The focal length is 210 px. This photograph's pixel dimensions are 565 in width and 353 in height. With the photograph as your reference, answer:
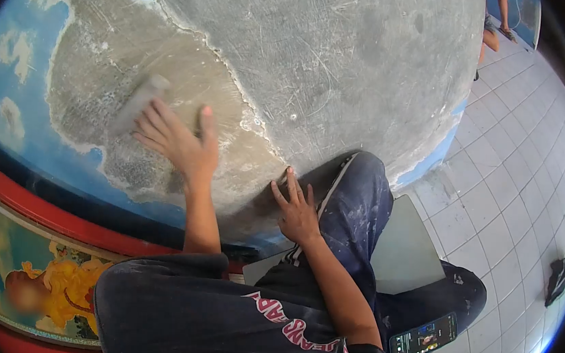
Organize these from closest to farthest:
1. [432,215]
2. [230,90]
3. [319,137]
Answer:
[230,90], [319,137], [432,215]

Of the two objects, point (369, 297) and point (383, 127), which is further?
point (383, 127)

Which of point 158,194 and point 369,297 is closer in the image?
point 369,297

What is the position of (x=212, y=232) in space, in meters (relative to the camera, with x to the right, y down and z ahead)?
(-0.130, 0.106, 0.369)

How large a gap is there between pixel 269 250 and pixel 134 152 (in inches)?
34.66

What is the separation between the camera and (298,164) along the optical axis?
0.506 m

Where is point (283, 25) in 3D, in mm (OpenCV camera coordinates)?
(4, -200, 223)

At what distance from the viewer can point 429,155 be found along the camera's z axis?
72.0 centimetres

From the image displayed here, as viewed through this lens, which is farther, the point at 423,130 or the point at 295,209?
the point at 423,130

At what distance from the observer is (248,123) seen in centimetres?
35.4

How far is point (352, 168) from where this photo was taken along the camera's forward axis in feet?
1.545

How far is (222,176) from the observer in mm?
462

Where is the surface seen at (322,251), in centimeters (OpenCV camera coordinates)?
(7.9, 14.9, 39.1)

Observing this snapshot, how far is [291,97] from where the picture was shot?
335 millimetres

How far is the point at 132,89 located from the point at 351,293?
49.5 cm

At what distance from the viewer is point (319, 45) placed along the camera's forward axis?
0.263 metres

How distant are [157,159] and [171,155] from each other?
0.059 metres

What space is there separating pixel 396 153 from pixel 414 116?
0.559 feet

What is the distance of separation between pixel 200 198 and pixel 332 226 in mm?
278

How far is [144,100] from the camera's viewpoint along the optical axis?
0.220 meters

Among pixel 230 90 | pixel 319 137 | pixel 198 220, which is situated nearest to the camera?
pixel 230 90

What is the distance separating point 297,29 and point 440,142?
754mm

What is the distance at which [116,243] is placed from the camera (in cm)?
36.0
